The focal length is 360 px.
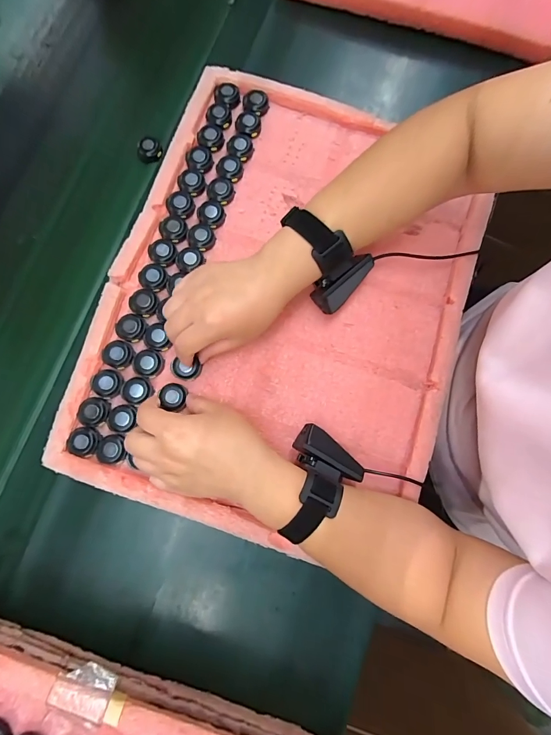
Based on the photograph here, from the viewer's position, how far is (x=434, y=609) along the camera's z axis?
11.53 inches

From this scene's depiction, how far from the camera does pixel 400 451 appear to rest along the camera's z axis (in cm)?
37.4

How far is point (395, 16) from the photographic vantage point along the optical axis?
0.47 m

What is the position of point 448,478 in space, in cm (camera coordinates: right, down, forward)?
(20.6, 13.3, 42.4)

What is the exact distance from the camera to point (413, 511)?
327 mm

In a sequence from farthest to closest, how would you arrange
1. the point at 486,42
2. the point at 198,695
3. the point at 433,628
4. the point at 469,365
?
the point at 486,42 → the point at 469,365 → the point at 198,695 → the point at 433,628

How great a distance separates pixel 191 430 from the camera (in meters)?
0.29

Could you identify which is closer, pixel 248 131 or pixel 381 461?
pixel 381 461

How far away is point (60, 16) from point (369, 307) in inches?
24.65

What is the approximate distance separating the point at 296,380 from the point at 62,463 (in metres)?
0.25

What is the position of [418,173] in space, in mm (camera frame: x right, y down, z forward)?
(126, -171, 316)

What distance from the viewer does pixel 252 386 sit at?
0.38 m

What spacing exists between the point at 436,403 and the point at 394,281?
144mm

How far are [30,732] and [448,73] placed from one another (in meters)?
0.83

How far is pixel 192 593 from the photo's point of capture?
0.36 m

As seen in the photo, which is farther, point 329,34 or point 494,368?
point 329,34

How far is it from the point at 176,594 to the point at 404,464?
26.8 cm

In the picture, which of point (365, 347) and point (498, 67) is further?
point (498, 67)

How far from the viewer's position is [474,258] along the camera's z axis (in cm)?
40.4

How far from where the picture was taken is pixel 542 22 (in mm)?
521

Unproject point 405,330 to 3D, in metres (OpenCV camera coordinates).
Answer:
(0.145, -0.041, 0.398)

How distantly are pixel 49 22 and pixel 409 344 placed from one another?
0.66m

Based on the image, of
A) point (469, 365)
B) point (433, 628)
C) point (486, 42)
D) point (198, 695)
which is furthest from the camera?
point (486, 42)
